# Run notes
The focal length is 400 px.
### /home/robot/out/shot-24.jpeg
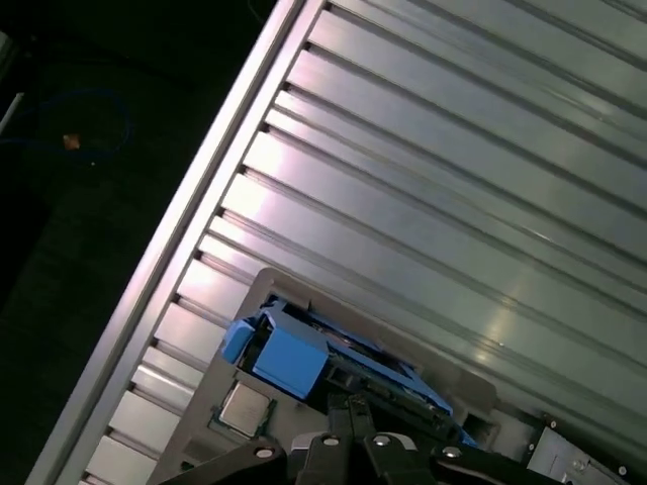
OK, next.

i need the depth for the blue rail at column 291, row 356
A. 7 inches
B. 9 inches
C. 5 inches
A.
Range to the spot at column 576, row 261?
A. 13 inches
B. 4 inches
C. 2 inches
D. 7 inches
A.
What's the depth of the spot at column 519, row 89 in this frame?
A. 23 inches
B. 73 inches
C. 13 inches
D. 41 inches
C.
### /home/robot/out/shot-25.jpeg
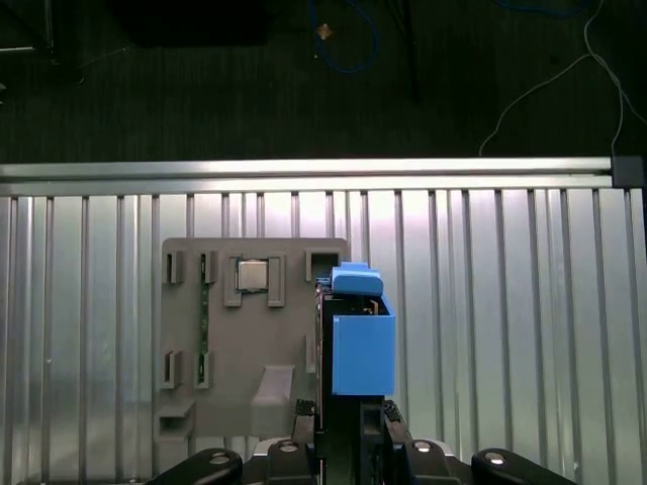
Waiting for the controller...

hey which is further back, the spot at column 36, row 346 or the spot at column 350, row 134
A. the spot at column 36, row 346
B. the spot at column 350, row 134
B.
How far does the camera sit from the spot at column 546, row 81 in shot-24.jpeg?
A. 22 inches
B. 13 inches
B.
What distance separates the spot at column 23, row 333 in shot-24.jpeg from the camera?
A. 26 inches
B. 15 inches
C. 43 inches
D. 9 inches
C.
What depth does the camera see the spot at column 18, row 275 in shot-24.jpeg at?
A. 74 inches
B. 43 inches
B.
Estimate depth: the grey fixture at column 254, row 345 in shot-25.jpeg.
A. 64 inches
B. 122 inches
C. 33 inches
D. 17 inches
D.
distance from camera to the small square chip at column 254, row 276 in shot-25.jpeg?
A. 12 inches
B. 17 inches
B.
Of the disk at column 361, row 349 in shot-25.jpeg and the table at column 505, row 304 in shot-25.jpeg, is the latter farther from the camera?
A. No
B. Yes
B.
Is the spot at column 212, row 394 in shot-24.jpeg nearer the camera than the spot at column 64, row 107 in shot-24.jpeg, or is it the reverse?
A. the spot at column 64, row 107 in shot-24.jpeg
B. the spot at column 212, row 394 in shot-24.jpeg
B.
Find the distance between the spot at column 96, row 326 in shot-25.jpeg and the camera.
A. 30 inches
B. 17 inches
B.
